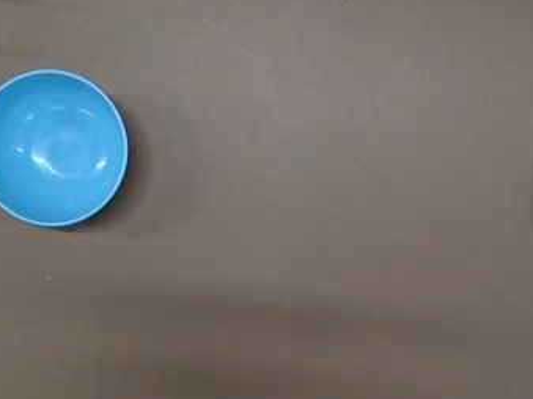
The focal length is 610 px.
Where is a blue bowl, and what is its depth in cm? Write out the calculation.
Pixel: (51, 145)
Edge pixels: (51, 69), (51, 225)
Apparent size = 225 - 69 = 156 px
True size: about 13.5 cm
Distance = focal length * true size / apparent size = 610 * 13.5 / 156 = 52.8 cm
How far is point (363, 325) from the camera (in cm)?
58.2
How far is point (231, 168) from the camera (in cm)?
57.3
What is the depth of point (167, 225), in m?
0.577
